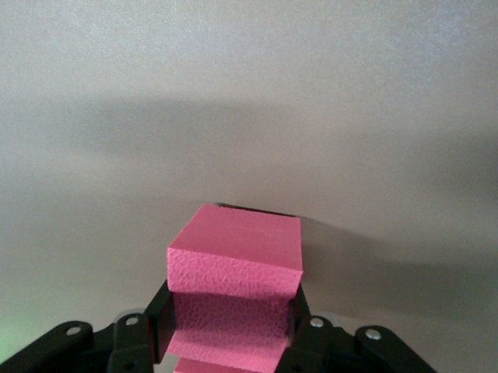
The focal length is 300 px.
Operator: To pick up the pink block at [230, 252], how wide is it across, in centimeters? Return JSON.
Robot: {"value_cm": 5.9}
